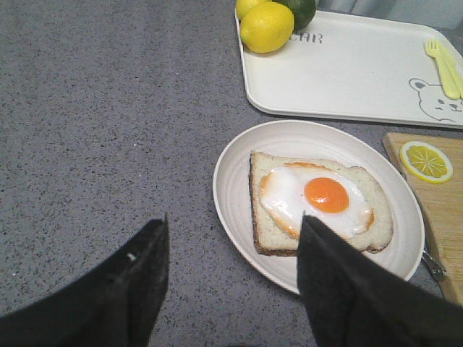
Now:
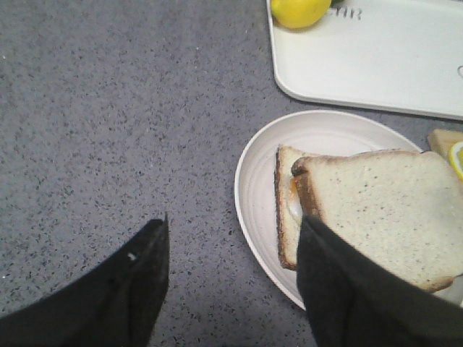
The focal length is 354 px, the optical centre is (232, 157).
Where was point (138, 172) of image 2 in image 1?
[128, 181]
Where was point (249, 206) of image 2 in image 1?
[227, 204]
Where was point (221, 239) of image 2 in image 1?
[204, 234]
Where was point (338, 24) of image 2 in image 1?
[302, 48]
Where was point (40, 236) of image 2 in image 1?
[44, 238]
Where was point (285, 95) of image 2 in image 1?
[256, 110]
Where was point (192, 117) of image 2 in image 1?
[174, 132]
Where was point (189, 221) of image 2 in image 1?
[175, 220]
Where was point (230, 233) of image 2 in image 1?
[211, 228]
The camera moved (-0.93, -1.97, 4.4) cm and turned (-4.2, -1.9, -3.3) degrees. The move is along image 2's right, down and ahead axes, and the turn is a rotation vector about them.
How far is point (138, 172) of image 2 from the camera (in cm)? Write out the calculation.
Match in image 1: (128, 181)
Lens distortion: small
Corrected for the turn = (128, 181) rotated by (4.2, 1.9, 3.3) degrees = (140, 149)
Disparity in y = 149 - 172 = -23 px
Pixels from centre = 149 - 157 = -8 px
Depth = (focal length × move down - pixels from centre × move ahead) / disparity = (354 × (-1.97) - (-8) × 4.4) / (-23) = (-697.38 - (-35.2)) / (-23) = -662.18 / (-23) = 28.8 cm
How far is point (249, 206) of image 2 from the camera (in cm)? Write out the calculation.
Match in image 1: (227, 204)
Lens distortion: small
Corrected for the turn = (227, 204) rotated by (4.2, 1.9, 3.3) degrees = (237, 178)
Disparity in y = 178 - 206 = -28 px
Pixels from centre = 178 - 157 = 21 px
Depth = (focal length × move down - pixels from centre × move ahead) / disparity = (354 × (-1.97) - 21 × 4.4) / (-28) = (-697.38 - 92.4) / (-28) = -789.78 / (-28) = 28.2 cm
